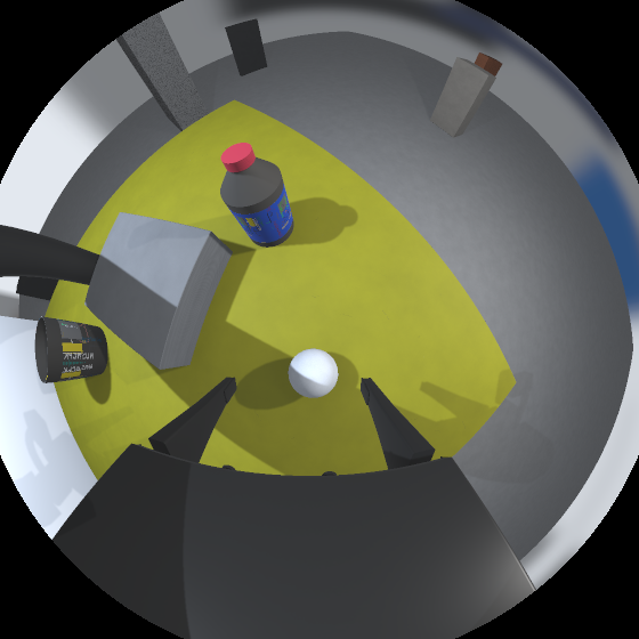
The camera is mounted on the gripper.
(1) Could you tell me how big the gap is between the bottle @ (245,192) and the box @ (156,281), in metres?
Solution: 0.032
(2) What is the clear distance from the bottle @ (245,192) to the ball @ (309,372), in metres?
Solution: 0.148
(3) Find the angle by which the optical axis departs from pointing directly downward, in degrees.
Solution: 6
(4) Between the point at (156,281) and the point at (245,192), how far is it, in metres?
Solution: 0.158
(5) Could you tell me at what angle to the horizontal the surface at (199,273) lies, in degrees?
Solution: 90
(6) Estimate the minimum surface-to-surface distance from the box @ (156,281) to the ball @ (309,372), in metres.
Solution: 0.142
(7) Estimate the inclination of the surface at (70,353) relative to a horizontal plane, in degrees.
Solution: 88
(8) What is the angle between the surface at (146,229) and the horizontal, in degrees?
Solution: 0
